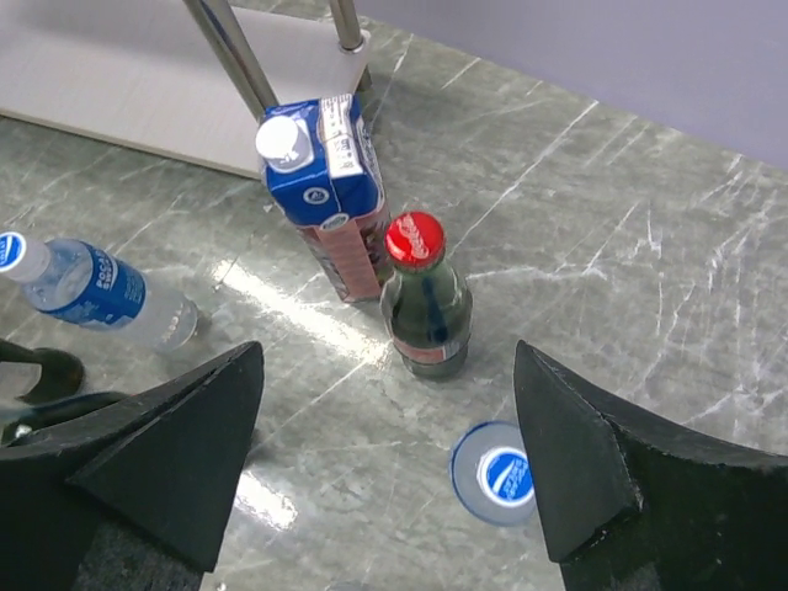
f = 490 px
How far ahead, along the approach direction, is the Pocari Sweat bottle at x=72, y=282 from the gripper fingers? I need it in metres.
0.153 metres

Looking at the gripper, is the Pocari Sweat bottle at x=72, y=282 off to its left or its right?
Left

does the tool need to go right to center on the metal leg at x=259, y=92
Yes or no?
No

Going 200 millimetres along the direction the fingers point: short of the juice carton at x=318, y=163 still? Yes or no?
No

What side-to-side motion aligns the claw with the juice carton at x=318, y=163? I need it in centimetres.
Left: 4.8 centimetres

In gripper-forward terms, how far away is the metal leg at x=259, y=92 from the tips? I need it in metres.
0.280 metres

